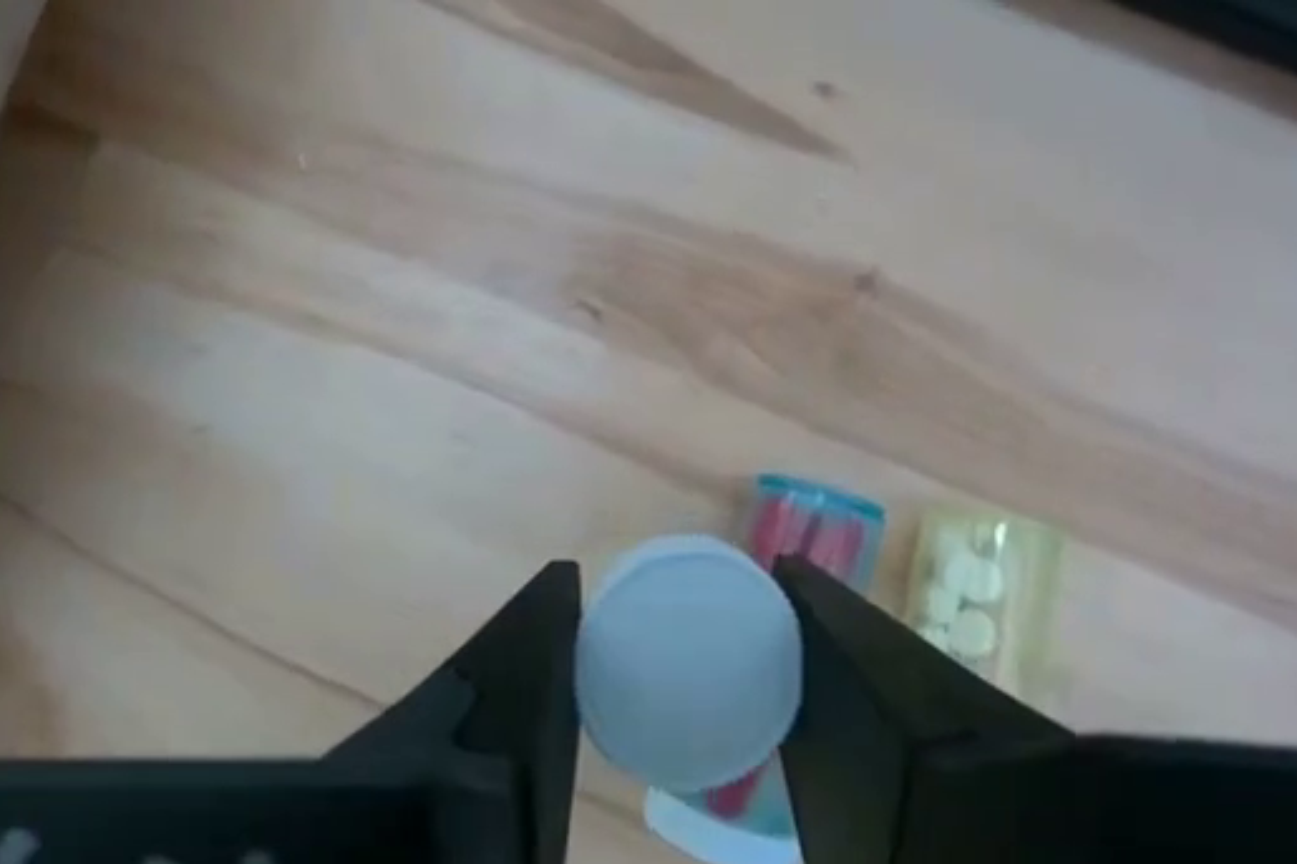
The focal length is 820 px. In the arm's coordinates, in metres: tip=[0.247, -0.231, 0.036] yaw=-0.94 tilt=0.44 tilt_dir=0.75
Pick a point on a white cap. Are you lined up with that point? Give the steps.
White cap: at (691, 630)
Going straight down, the gripper lands at: (667, 594)
Offset right in the picture ≈ 0.002 m
Offset up in the picture ≈ -0.002 m
Picture right, in the arm's axes = (cos(yaw), sin(yaw)) = (cos(-0.94), sin(-0.94)) = (0.590, -0.808)
Picture up, in the arm's axes = (-sin(yaw), cos(yaw)) = (0.808, 0.590)
Move = offset right * picture right + offset up * picture up = 0.002 * (0.590, -0.808) + (-0.002) * (0.808, 0.590) = (0.000, -0.003) m
Goal = tip + move = (0.247, -0.231) + (0.000, -0.003) = (0.247, -0.234) m
Distance to move = sqrt(0.000^2 + (-0.003)^2) = 0.003 m
Lined up (within 0.02 m)? 0.003 < 0.02, so yes
